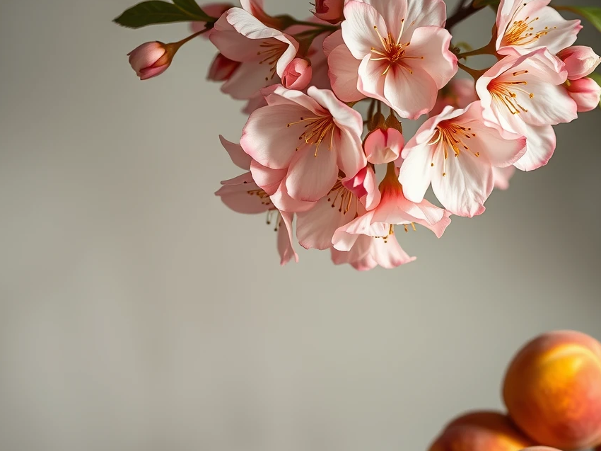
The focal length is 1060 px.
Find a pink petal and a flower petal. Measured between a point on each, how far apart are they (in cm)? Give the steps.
Pink petal: pixel (272, 134), depth ≈ 45.5 cm
Flower petal: pixel (312, 172), depth ≈ 44.9 cm
Difference across the image ≈ 2.4 cm
Depth difference = 45.5 − 44.9 = 0.6 cm
Straight-line distance = √(difference across the image² + depth difference²) = √(2.4² + 0.6²) = 2.5 cm
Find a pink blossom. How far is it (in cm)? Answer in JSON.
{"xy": [392, 45], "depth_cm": 43.4}
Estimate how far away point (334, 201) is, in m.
0.466
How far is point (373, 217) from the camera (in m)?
0.441
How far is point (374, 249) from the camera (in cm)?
48.3
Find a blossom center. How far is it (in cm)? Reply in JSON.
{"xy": [391, 50], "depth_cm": 43.4}
